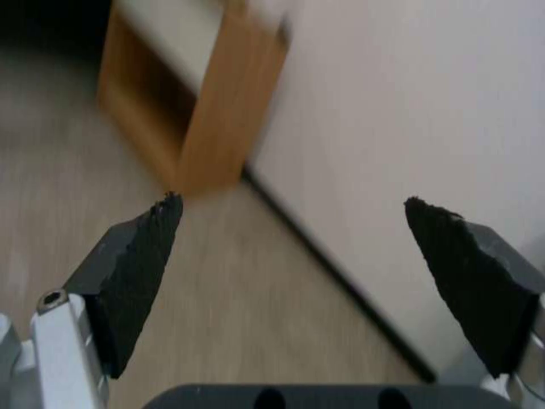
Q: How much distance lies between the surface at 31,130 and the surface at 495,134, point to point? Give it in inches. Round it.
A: Approximately 45 in.
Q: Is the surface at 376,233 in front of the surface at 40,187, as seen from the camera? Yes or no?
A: No.
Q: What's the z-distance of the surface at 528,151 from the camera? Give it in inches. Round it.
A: Approximately 27 in.
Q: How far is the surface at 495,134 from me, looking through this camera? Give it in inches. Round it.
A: Approximately 29 in.
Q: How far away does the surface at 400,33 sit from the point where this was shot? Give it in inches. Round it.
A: Approximately 31 in.
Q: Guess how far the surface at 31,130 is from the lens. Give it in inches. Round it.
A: Approximately 25 in.
